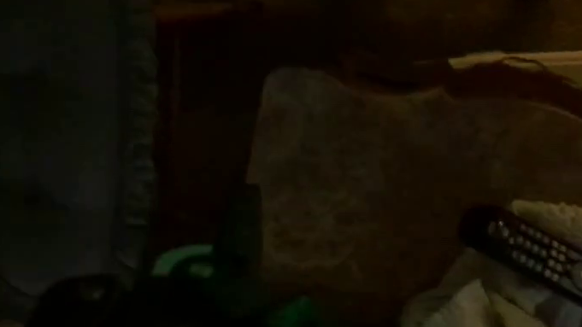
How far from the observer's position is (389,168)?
622 millimetres

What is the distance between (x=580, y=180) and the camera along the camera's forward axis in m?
0.585

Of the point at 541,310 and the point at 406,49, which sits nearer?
the point at 541,310

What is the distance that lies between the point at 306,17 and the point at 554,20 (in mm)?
441

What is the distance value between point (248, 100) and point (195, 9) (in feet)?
0.875

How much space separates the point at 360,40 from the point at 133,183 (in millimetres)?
528

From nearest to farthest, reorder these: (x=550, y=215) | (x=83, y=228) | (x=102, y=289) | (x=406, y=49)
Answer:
(x=102, y=289) → (x=550, y=215) → (x=83, y=228) → (x=406, y=49)

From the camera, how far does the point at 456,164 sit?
0.606 meters

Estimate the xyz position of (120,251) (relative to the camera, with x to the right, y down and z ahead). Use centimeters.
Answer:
(-22.4, 11.5, 84.6)

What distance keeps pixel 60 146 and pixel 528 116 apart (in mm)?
574

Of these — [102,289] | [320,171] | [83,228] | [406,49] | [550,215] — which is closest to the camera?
[102,289]

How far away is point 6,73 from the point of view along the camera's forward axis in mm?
823

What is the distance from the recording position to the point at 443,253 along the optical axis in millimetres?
626

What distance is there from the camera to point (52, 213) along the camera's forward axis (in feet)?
2.773

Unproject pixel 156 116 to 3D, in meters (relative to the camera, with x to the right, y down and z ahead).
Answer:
(-0.178, -0.063, 0.838)

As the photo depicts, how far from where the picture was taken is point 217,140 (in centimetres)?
125.7

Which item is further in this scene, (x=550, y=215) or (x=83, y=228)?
(x=83, y=228)

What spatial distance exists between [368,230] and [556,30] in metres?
0.652

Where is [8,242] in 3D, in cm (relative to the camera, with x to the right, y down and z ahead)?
(-38.0, 10.5, 87.0)

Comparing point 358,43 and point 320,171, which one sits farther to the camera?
point 358,43

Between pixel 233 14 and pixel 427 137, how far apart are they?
584 millimetres

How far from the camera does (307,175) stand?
2.117ft

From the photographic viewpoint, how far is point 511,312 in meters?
0.558
